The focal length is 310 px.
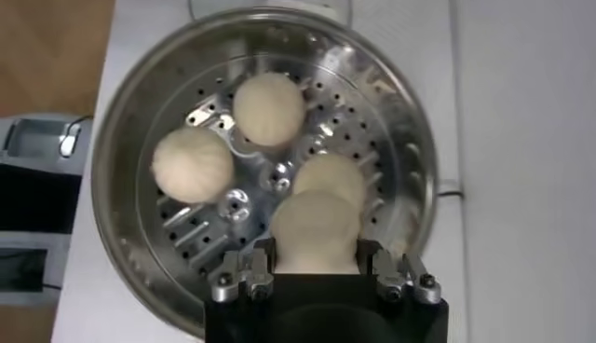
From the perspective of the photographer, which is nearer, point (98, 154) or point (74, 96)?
point (98, 154)

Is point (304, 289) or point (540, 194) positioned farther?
point (540, 194)

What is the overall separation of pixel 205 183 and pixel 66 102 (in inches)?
48.30

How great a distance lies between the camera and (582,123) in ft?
1.816

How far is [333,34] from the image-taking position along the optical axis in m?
0.293

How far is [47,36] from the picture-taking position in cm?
119.8

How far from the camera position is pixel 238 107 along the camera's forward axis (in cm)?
30.9

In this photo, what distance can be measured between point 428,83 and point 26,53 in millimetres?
1474

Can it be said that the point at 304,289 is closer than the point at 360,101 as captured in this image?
Yes

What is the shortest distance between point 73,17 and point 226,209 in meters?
1.407

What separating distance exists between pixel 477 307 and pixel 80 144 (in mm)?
1107

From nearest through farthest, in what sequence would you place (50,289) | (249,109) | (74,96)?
(249,109)
(50,289)
(74,96)

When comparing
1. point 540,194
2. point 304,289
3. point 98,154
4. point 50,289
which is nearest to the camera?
point 304,289

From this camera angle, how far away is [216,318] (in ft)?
0.436

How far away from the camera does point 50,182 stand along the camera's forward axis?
0.826m

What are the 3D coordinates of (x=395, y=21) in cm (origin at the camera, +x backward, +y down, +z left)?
(-55.7, -27.7, -17.3)

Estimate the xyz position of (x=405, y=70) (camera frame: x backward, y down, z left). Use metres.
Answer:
(-0.542, -0.182, -0.186)

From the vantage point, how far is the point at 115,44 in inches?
19.48

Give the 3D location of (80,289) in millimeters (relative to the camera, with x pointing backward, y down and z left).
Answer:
(-420, 162, 307)

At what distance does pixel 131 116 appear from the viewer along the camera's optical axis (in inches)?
11.13

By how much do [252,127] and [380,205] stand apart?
0.528 ft

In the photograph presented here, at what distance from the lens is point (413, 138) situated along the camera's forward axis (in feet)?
0.967

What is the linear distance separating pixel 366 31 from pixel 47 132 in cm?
102.2
